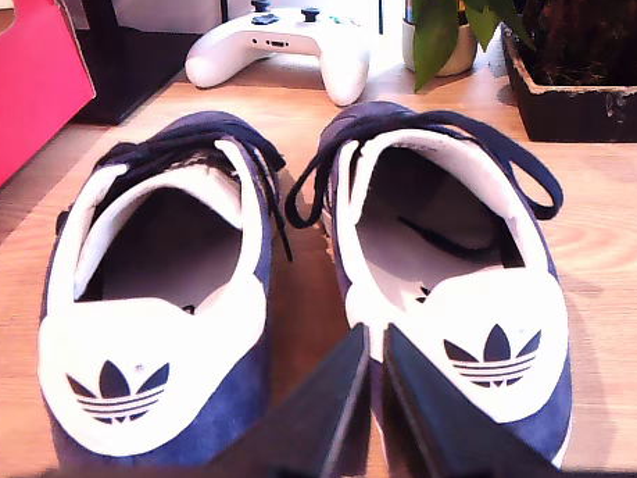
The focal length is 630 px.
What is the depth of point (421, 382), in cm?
10.1
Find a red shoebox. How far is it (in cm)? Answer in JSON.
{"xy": [3, 79], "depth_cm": 39.1}
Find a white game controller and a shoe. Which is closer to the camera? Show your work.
White game controller: at (265, 32), depth ≈ 51.6 cm
Shoe: at (154, 345), depth ≈ 19.7 cm
Comparison: 19.7 < 51.6
Closer to the camera: shoe
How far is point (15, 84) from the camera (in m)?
0.404
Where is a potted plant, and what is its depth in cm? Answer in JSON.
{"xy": [604, 70], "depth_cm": 48.4}
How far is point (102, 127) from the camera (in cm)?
48.6
